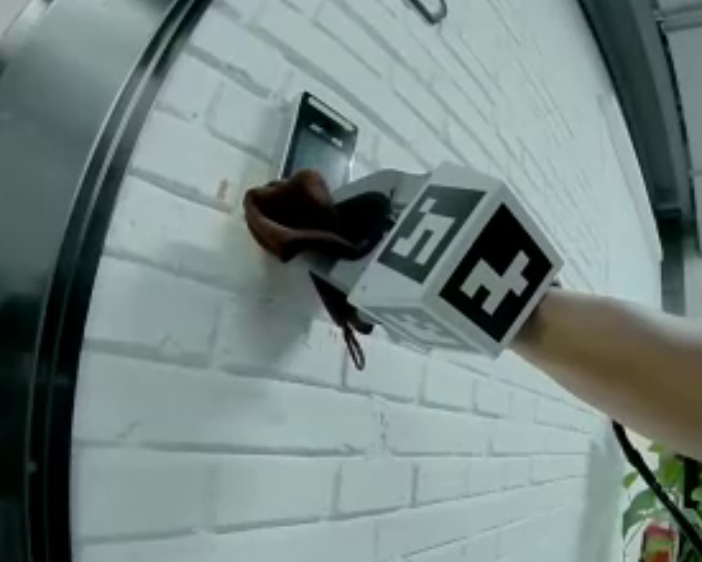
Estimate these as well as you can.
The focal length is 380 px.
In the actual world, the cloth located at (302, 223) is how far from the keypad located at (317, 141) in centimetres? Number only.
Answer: 12.9
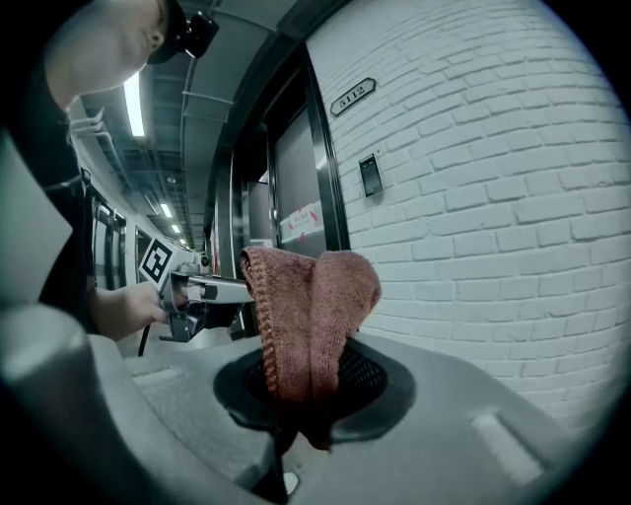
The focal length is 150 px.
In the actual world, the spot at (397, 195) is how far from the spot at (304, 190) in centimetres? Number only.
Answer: 81.3
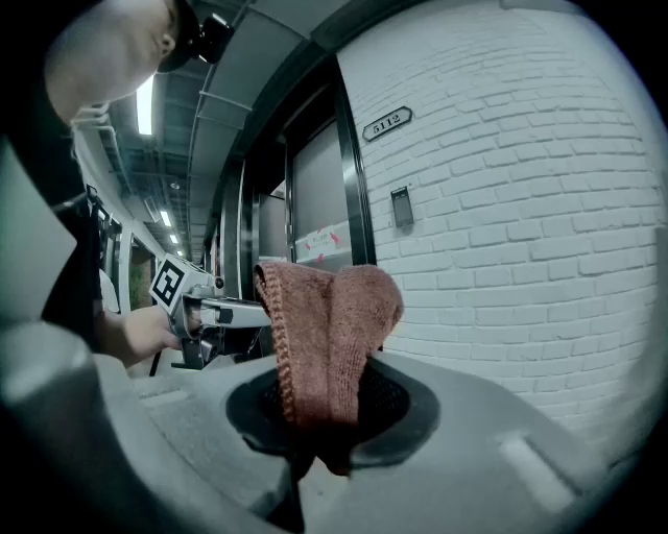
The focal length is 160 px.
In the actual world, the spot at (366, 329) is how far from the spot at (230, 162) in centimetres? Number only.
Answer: 316.5
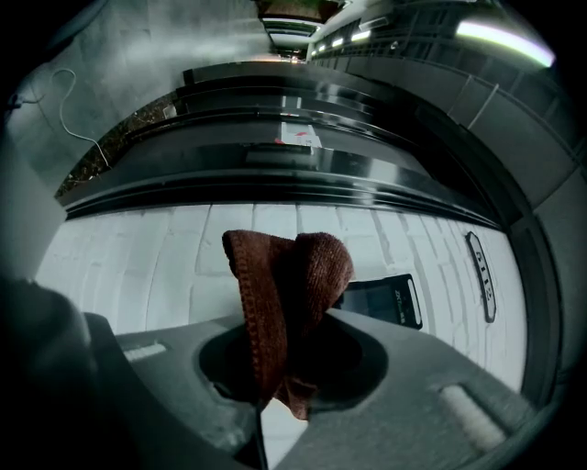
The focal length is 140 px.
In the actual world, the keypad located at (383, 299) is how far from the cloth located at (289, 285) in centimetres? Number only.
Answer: 11.3
